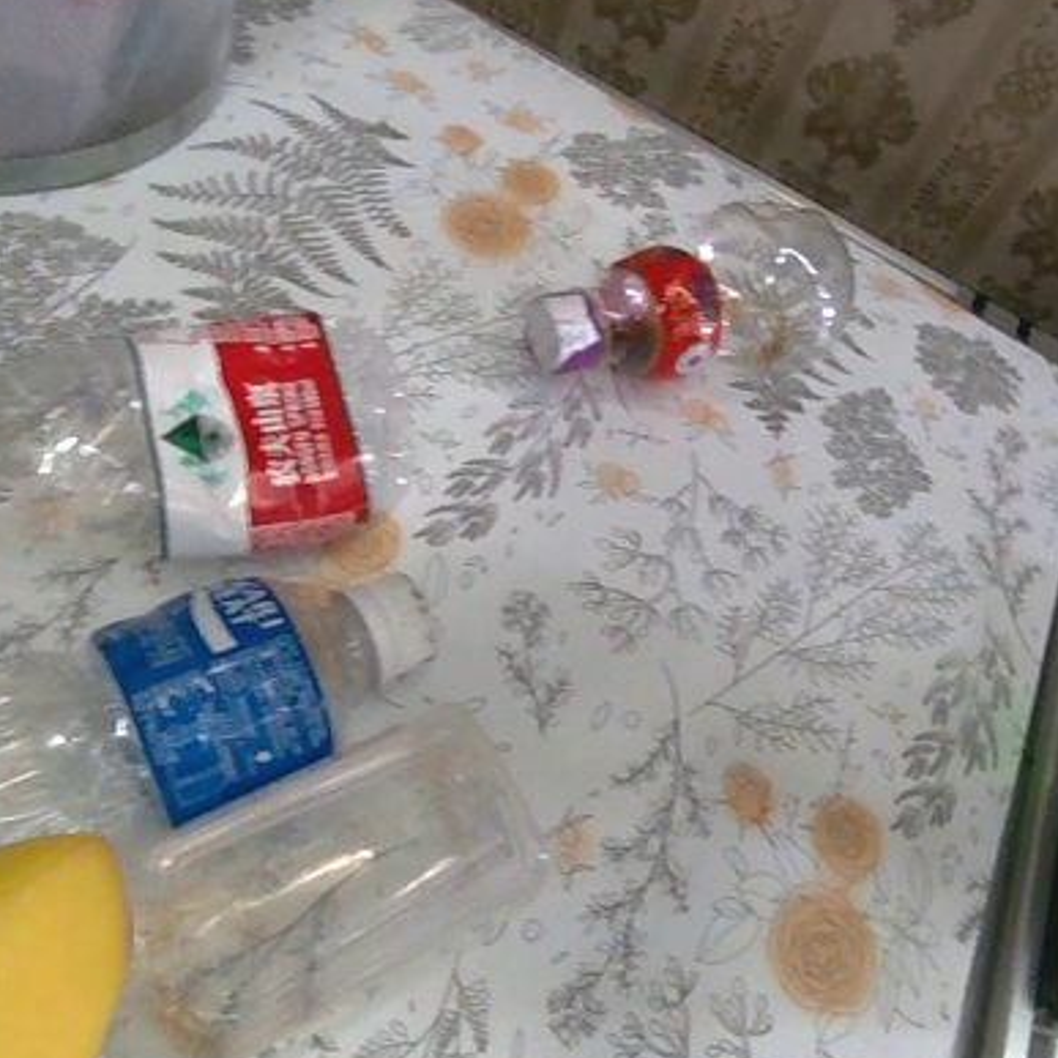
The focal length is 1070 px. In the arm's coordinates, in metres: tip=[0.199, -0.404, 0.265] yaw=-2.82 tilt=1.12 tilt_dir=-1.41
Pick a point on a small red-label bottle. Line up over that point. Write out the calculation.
Small red-label bottle: at (668, 310)
Going straight down, the gripper lands: below the picture
Offset right in the picture ≈ 0.074 m
Offset up in the picture ≈ 0.281 m
Picture right, in the arm's axes = (cos(yaw), sin(yaw)) = (cos(-2.82), sin(-2.82)) = (-0.949, -0.316)
Picture up, in the arm's axes = (-sin(yaw), cos(yaw)) = (0.316, -0.949)
Move = offset right * picture right + offset up * picture up = 0.074 * (-0.949, -0.316) + 0.281 * (0.316, -0.949) = (0.019, -0.290) m
Target = tip + move = (0.199, -0.404) + (0.019, -0.290) = (0.218, -0.694) m
Length of the move = sqrt(0.019^2 + (-0.290)^2) = 0.291 m
Lined up before moving (within 0.02 m)? 0.291 >= 0.02, so no
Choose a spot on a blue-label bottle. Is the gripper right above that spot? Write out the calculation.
Blue-label bottle: at (217, 693)
Going straight down, the gripper lands: below the picture
Offset right in the picture ≈ -0.057 m
Offset up in the picture ≈ 0.094 m
Picture right, in the arm's axes = (cos(yaw), sin(yaw)) = (cos(-2.82), sin(-2.82)) = (-0.949, -0.316)
Picture up, in the arm's axes = (-sin(yaw), cos(yaw)) = (0.316, -0.949)
Move = offset right * picture right + offset up * picture up = -0.057 * (-0.949, -0.316) + 0.094 * (0.316, -0.949) = (0.084, -0.071) m
Target = tip + move = (0.199, -0.404) + (0.084, -0.071) = (0.283, -0.475) m
Length of the move = sqrt(0.084^2 + (-0.071)^2) = 0.110 m
Lined up (within 0.02 m)? 0.110 >= 0.02, so no
